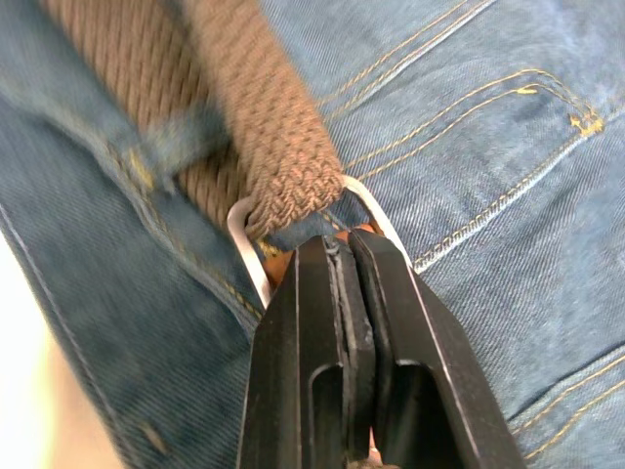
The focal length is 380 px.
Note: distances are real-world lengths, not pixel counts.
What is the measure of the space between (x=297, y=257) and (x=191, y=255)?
0.041 m

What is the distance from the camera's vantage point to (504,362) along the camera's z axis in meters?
0.111

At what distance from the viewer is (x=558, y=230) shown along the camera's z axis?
13.6cm

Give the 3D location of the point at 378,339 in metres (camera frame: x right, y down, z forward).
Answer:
(0.010, 0.017, 0.061)

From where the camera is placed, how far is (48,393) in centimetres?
10.0

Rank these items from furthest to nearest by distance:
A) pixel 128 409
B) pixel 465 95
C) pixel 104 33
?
pixel 465 95 > pixel 104 33 > pixel 128 409

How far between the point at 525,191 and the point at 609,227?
0.123 ft

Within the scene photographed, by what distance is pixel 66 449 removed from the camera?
95 mm

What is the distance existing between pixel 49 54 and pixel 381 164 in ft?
0.375

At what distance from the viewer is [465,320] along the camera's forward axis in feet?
0.372

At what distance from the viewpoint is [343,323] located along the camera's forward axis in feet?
0.210

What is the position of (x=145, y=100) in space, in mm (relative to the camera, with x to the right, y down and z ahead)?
(-49, -38, 112)

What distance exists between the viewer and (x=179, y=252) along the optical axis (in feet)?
0.345

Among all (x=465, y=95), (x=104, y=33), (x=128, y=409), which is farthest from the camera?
(x=465, y=95)

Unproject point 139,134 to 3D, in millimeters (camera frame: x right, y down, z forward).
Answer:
(-50, -27, 110)

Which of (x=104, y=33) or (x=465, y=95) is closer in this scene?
(x=104, y=33)

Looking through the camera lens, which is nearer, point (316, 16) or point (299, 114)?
point (299, 114)

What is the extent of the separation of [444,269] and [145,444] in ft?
0.306

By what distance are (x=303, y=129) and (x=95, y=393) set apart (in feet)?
0.273

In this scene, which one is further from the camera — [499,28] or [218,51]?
[499,28]

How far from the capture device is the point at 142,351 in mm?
98

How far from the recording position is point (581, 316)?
12.5 cm
